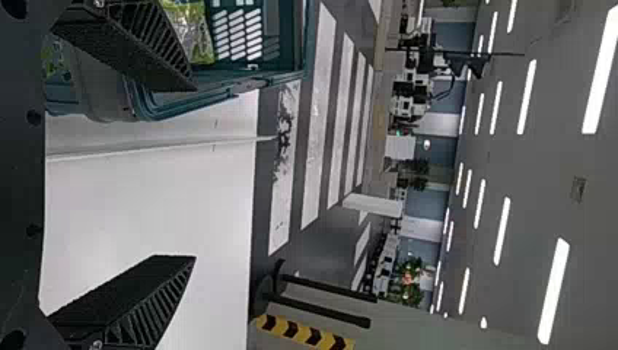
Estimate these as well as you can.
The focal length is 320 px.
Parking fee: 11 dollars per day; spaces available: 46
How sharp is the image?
Somewhat soft and grainy
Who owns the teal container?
The photo doesn't show who owns the teal container, so I can't tell.
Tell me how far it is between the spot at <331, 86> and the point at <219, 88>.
3.52 m
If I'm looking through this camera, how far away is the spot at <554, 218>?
3.74 m
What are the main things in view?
There are two black ribbed gripper fingers, a teal plastic container, a white surface, a floor with white stripes, a yellow and black striped barrier, some plants and long ceiling lights.
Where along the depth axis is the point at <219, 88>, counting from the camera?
0.27 m
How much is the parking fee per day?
The parking fee is 11 dollars per day.
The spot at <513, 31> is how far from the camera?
6.74 m
